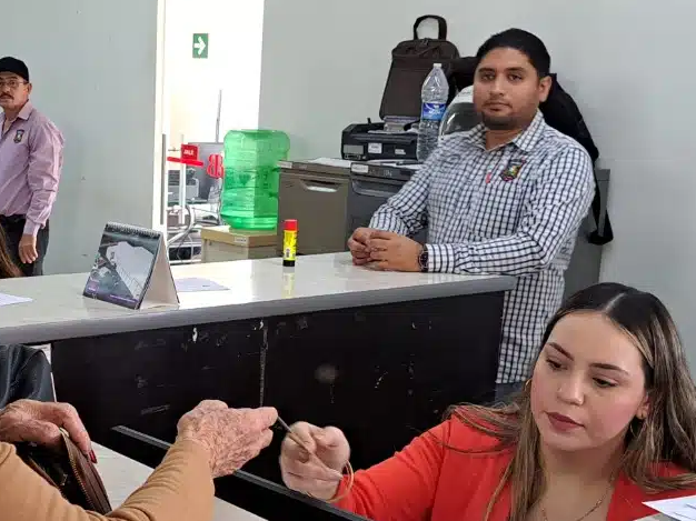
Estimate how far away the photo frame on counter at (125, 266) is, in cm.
296.5
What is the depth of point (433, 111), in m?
4.76
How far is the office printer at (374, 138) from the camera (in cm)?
492.2
